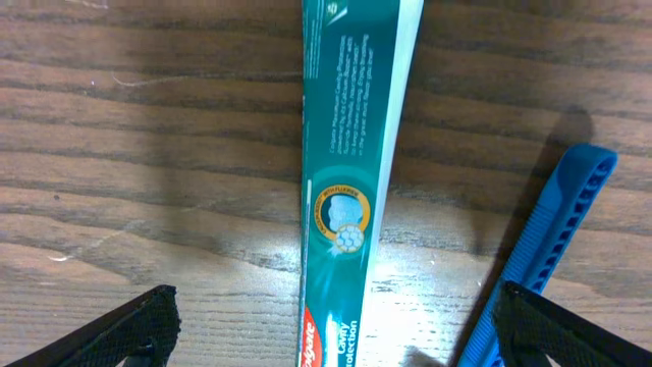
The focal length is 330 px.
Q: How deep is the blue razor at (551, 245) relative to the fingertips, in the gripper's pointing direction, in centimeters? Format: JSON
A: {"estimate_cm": 0.6}
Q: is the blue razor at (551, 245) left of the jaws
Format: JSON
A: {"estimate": false}
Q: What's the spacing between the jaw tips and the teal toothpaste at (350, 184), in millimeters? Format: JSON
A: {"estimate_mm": 36}
